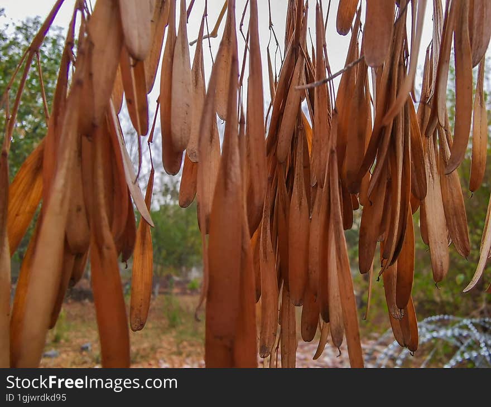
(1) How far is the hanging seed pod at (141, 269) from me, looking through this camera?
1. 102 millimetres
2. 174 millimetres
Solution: 2
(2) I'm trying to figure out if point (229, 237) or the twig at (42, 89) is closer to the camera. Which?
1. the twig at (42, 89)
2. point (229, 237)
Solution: 2
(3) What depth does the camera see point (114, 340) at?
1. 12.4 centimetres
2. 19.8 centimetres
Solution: 1
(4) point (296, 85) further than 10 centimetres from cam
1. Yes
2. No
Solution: 1
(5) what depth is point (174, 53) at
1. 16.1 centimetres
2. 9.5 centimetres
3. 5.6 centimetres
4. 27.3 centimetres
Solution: 1
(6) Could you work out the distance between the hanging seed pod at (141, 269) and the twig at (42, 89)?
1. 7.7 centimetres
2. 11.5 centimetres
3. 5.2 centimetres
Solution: 3
